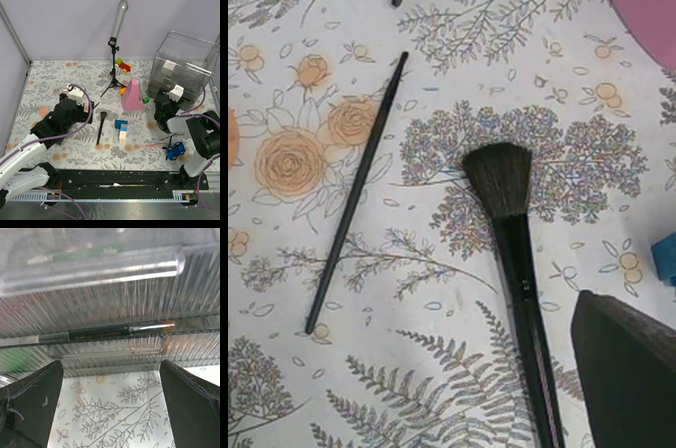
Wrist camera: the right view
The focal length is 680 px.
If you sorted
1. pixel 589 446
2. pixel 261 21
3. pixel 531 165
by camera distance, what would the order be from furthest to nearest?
pixel 261 21 → pixel 531 165 → pixel 589 446

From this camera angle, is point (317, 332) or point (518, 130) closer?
point (317, 332)

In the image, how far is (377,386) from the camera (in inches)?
13.23

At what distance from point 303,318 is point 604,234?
0.163 meters

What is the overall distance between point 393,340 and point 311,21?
7.42 inches

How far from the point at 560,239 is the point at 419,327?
0.088m

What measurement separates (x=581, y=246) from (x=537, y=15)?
13.7 centimetres

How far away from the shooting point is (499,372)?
341 mm

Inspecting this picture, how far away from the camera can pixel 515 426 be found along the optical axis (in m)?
0.335

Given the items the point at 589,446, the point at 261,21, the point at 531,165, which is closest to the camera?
the point at 589,446

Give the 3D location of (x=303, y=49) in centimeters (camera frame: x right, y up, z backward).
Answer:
(-8.5, 10.0, -37.9)

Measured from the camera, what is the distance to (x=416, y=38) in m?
0.384

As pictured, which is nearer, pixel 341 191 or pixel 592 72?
pixel 341 191

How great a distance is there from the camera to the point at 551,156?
371mm

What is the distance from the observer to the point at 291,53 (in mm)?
378

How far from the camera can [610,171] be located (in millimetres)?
371

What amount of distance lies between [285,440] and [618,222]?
8.05 inches

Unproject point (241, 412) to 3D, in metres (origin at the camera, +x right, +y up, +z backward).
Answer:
(-0.106, -0.095, -0.329)

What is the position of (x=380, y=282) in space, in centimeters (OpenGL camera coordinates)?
(-3.8, -3.1, -34.9)

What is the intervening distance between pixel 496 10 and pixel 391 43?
6.4 cm

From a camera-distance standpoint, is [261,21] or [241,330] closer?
[241,330]

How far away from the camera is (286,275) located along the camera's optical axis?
34.7cm

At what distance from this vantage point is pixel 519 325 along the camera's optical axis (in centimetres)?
33.9
